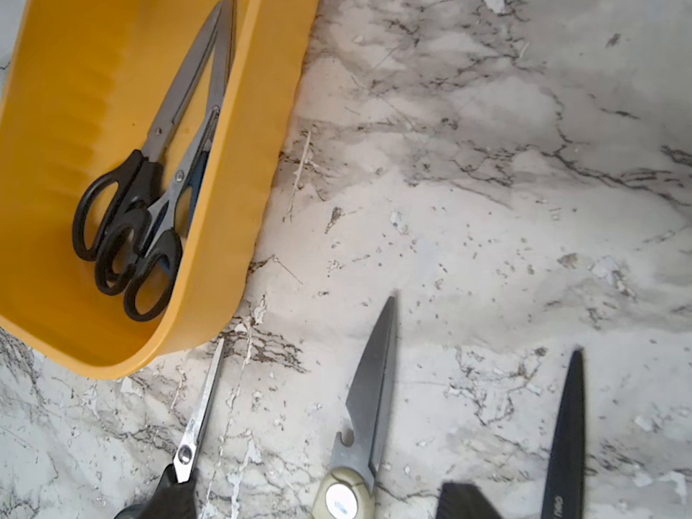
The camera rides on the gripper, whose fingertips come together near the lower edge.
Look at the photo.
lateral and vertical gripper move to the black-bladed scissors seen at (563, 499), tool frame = Right 9.8 centimetres / down 7.3 centimetres
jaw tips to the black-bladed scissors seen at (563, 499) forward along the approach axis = 6.0 centimetres
